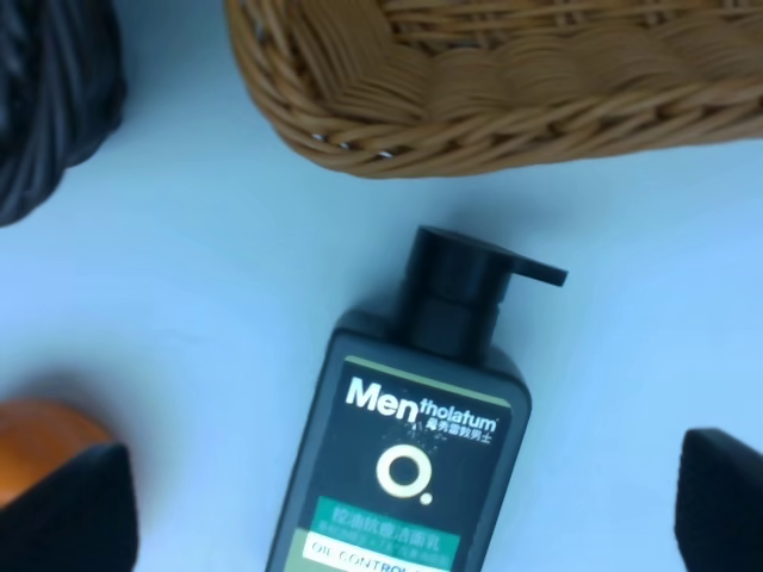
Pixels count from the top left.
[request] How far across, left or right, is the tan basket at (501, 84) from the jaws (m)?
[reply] Something like 0.032 m to the right.
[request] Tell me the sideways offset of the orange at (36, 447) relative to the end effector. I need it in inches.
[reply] From here, 4.1 in to the left.
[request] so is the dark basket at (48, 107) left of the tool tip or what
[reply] yes
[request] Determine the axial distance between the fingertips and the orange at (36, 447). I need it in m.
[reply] 0.088 m forward.
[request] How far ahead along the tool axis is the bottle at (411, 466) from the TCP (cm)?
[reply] Roughly 7.7 cm ahead of the tips.
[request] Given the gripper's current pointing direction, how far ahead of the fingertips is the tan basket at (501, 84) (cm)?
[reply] Still 10.1 cm.
